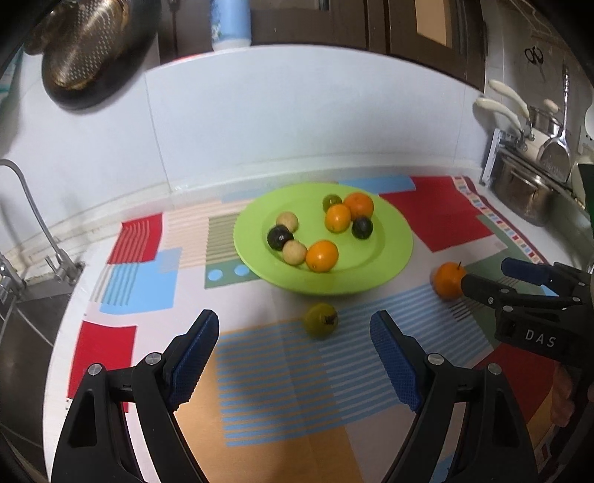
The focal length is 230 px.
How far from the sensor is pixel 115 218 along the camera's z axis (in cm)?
30.2

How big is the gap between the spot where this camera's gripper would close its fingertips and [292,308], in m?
0.08

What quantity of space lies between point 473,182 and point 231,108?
0.57 metres

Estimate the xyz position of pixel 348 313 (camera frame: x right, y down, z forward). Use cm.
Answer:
(5.0, 5.6, 20.1)

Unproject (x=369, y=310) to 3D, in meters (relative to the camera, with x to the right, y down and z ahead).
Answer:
(0.071, 0.054, 0.201)

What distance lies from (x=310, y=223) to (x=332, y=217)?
0.124 ft

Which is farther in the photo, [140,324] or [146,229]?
[146,229]

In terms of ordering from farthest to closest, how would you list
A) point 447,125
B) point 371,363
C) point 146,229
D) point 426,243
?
point 447,125 → point 146,229 → point 426,243 → point 371,363

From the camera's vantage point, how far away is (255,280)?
0.771 ft

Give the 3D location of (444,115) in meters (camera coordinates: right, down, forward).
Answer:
(0.307, -0.278, 0.327)

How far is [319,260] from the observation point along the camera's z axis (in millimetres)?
218

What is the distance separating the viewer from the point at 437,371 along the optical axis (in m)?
0.06

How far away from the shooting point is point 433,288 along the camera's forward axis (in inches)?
8.42

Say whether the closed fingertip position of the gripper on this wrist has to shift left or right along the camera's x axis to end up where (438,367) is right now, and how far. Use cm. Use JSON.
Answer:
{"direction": "right", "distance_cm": 5.3}

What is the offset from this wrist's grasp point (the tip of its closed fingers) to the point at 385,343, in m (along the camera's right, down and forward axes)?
(0.041, 0.006, -0.039)

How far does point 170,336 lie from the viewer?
18.4cm

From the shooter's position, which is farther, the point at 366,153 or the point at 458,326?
the point at 366,153

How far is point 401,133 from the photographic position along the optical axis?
1.133ft

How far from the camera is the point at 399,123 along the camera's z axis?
331 mm

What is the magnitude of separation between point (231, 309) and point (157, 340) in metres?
0.08

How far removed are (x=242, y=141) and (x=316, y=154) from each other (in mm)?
120

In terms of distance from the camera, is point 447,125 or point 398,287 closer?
point 398,287

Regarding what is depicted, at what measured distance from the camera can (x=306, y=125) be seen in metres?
0.31

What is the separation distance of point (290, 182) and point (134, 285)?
10.81 inches

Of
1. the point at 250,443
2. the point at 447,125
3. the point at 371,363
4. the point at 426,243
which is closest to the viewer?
the point at 250,443

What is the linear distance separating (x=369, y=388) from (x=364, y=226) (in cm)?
17.8

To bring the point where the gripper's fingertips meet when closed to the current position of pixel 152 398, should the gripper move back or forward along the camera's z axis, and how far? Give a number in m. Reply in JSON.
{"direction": "back", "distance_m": 0.081}
